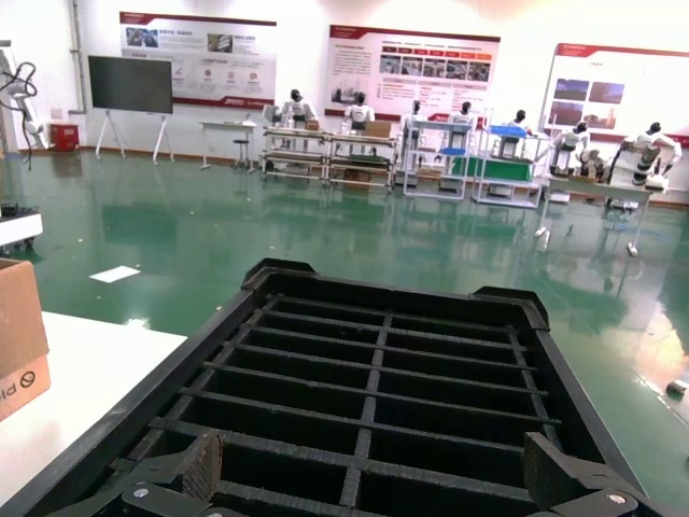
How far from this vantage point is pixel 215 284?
2.59m

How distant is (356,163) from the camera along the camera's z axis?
590.1 cm

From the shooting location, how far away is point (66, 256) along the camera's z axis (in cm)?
280.4

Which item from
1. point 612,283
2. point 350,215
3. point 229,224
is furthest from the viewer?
point 350,215

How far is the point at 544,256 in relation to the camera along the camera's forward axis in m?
3.80

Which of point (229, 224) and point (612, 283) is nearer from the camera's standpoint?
point (612, 283)

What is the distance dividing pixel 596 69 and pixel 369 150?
3112 millimetres

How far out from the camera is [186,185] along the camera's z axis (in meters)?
5.29

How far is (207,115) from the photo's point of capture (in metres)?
6.24

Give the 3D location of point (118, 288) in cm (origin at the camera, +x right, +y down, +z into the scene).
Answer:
(-131.8, 15.6, 242.5)

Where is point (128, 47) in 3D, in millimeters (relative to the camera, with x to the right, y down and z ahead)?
(-3146, -3076, 6017)

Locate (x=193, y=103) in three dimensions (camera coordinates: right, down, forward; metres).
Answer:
(-2.270, -2.325, 6.202)

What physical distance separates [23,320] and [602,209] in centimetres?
690.4

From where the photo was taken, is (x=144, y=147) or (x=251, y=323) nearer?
(x=251, y=323)

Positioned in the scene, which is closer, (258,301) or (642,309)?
(258,301)

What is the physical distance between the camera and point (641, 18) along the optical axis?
5.28m

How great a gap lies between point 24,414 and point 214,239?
306.6 centimetres

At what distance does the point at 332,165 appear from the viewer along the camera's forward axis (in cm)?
597.6

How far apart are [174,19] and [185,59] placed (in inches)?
21.21

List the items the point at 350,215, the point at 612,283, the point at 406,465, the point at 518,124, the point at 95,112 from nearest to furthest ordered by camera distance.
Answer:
the point at 406,465, the point at 612,283, the point at 350,215, the point at 518,124, the point at 95,112

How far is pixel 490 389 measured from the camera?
1.192 ft

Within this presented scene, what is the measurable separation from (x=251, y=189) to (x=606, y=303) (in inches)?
162.19

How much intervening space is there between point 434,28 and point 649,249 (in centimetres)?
387.5
